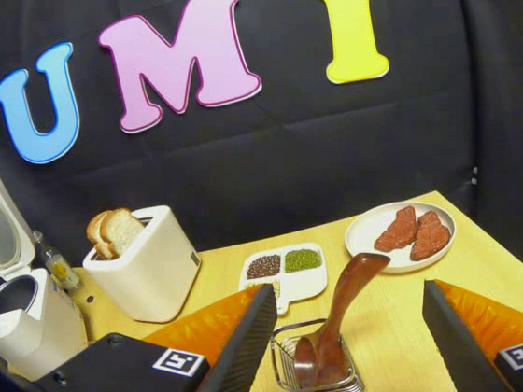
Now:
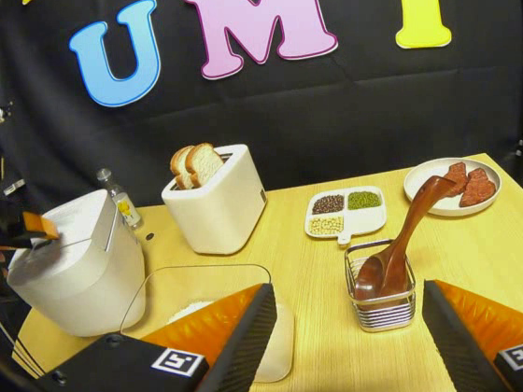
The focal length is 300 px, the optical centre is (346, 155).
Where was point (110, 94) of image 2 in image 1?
[35, 150]
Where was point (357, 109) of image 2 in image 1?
[288, 156]
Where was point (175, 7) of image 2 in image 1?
[90, 52]
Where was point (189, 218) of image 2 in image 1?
[114, 288]
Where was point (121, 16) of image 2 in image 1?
[40, 63]
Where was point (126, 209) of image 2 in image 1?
[63, 271]
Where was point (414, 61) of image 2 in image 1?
[348, 97]
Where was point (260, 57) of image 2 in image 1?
[178, 105]
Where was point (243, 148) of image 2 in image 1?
[164, 210]
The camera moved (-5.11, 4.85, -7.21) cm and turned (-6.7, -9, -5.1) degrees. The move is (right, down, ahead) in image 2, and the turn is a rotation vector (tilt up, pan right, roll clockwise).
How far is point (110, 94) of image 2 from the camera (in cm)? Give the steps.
In image 1: (35, 150)
Lens distortion: too large to triangulate
Depth by eye ~ 62.6 cm
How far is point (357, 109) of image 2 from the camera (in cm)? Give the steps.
In image 1: (288, 156)
Lens distortion: too large to triangulate
Depth by eye ~ 78.0 cm
